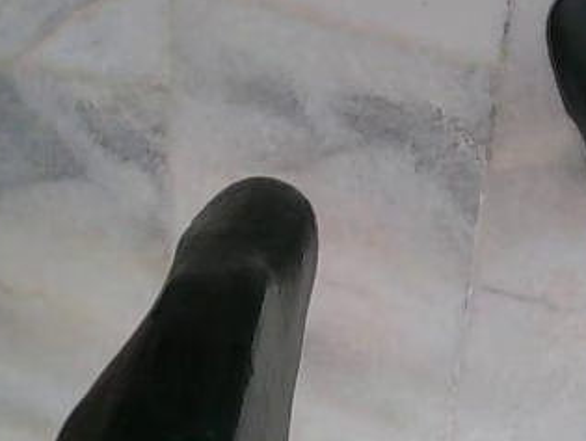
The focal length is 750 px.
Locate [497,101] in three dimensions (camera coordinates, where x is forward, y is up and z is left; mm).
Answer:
(564, 93, -160)

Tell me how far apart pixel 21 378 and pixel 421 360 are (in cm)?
37.8

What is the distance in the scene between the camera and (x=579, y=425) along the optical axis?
62.1 cm

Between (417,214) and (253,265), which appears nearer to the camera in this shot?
(253,265)

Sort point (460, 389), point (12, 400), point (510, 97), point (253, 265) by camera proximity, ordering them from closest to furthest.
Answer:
1. point (253, 265)
2. point (510, 97)
3. point (460, 389)
4. point (12, 400)

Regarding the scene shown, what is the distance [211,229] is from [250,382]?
26mm

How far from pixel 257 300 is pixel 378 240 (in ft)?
1.818

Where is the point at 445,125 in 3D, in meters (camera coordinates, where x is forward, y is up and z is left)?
(0.579, 0.075, -0.122)

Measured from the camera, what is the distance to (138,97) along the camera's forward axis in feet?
2.085

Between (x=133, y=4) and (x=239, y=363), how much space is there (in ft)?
1.931

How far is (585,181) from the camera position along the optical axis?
56.2 centimetres

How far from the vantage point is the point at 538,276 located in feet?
1.947

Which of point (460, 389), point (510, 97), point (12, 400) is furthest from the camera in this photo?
point (12, 400)

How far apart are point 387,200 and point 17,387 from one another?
15.82 inches

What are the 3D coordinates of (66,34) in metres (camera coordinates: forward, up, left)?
(0.634, 0.152, 0.182)

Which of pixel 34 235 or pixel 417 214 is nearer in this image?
pixel 417 214

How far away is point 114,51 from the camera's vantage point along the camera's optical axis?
0.628 m

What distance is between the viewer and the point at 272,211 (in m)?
0.093

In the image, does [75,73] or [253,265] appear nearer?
[253,265]

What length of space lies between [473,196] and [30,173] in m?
0.381

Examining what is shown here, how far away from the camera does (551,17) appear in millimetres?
532

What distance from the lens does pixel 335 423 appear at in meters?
0.679

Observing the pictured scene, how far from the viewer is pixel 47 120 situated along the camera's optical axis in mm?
662
